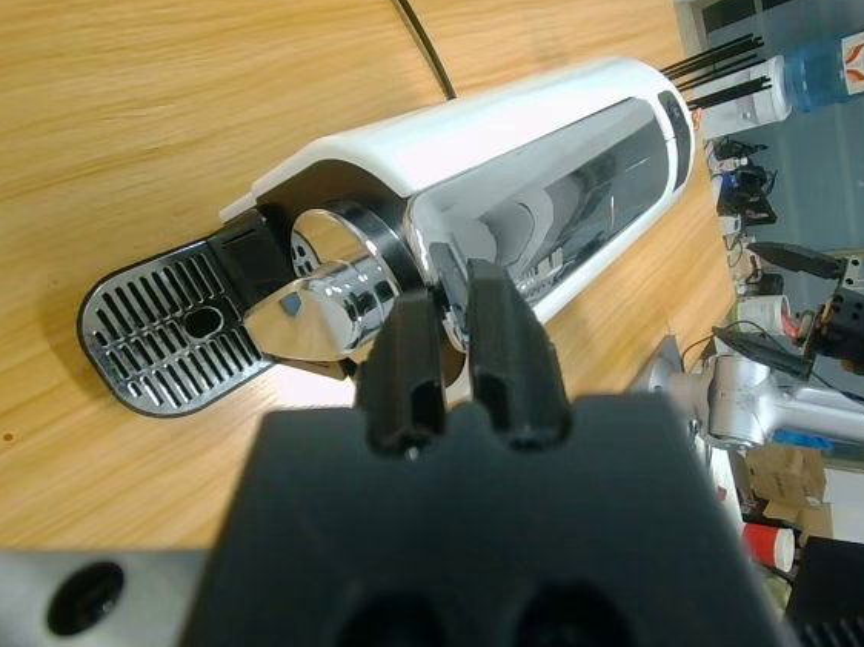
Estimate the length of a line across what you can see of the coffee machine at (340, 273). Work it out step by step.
Physical size ~ 32.0 cm
Endpoints: (83, 347), (688, 174)
Size in pixels = sqrt((688 - 83)**2 + (347 - 174)**2) = 629 px
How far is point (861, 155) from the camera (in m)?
1.855
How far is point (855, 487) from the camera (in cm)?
235.0
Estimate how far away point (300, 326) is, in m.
0.150
